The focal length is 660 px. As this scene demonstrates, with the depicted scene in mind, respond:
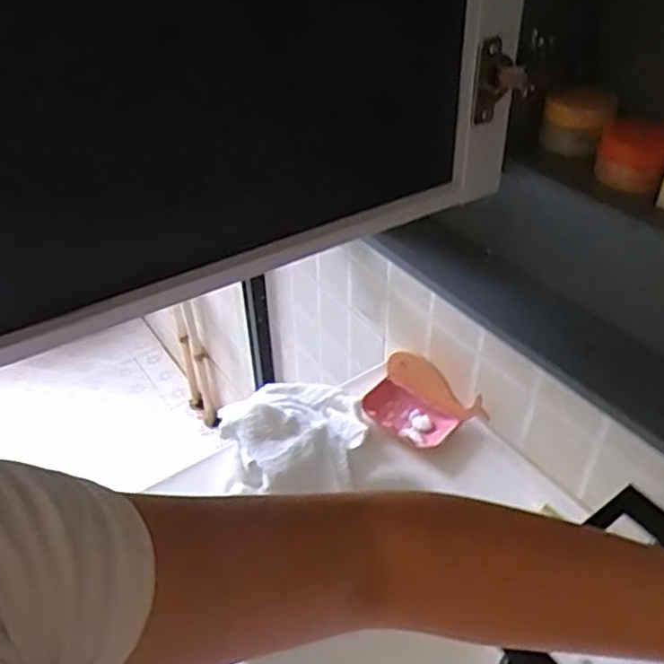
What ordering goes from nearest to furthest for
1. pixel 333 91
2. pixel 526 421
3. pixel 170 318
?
pixel 333 91, pixel 526 421, pixel 170 318

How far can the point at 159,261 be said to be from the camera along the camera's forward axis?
1.693ft

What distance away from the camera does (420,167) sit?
51.2 centimetres

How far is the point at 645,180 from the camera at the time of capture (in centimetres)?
47.0

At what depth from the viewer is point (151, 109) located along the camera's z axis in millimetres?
281

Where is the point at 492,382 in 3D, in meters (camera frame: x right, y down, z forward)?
(0.198, 0.063, 0.811)

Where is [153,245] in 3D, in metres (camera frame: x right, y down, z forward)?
(-0.133, -0.065, 0.488)

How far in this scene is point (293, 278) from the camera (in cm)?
113.4

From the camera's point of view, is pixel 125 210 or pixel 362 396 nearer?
pixel 125 210

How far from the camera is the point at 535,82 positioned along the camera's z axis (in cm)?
50.2

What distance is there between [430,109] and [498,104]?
63mm

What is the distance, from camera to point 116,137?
319 mm

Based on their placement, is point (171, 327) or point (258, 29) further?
point (171, 327)

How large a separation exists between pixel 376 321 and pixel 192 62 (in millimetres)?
797

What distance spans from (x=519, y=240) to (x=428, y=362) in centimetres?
22.5

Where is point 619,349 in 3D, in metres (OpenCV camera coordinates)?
(0.287, 0.018, 0.657)

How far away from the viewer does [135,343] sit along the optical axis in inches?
94.44

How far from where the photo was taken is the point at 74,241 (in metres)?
0.450

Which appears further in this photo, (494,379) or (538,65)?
(494,379)

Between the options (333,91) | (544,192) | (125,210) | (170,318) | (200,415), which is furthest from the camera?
(200,415)

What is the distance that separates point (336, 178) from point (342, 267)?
1.843ft

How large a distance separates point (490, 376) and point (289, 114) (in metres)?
0.540

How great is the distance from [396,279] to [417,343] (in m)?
0.095
